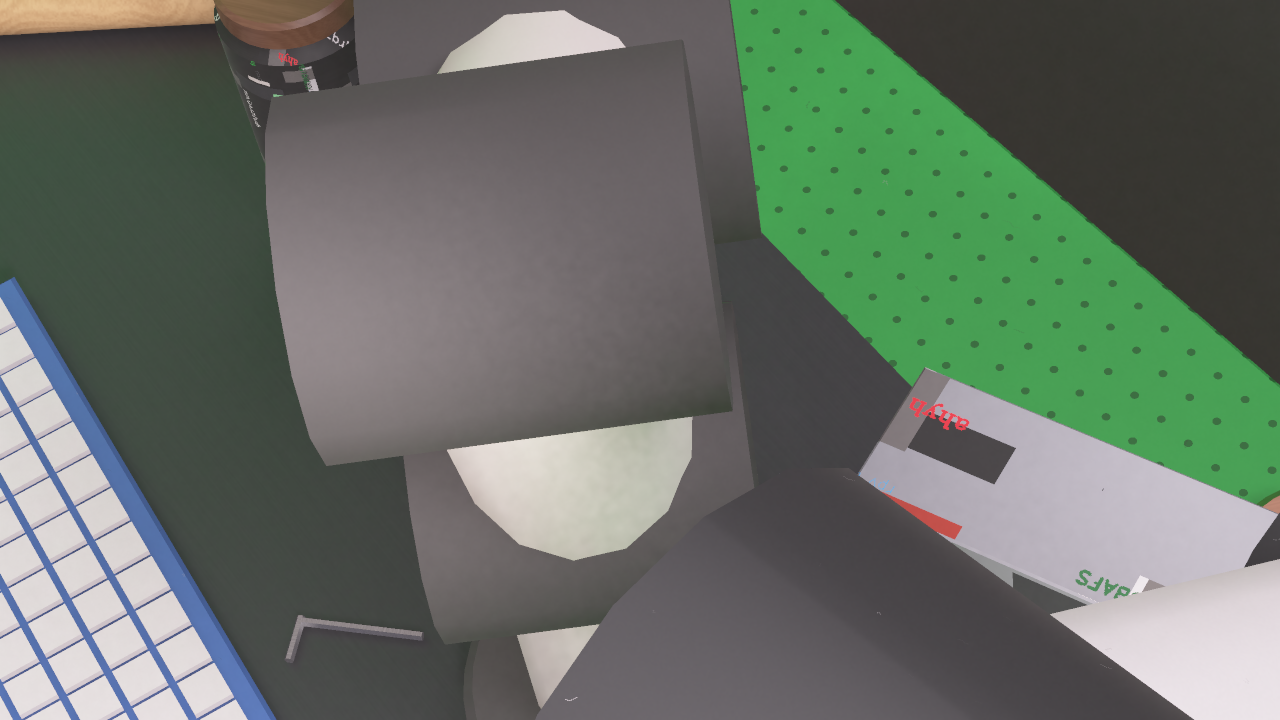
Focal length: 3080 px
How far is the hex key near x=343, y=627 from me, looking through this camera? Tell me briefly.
Looking through the camera, the hex key near x=343, y=627 is about 1.191 m away.

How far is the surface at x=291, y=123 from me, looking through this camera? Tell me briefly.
Looking through the camera, the surface at x=291, y=123 is about 0.790 m away.

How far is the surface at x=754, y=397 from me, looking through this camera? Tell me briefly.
Looking through the camera, the surface at x=754, y=397 is about 1.232 m away.

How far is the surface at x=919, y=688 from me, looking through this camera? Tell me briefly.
Looking through the camera, the surface at x=919, y=688 is about 0.468 m away.

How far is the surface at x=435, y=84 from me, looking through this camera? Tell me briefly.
Looking through the camera, the surface at x=435, y=84 is about 0.798 m away.

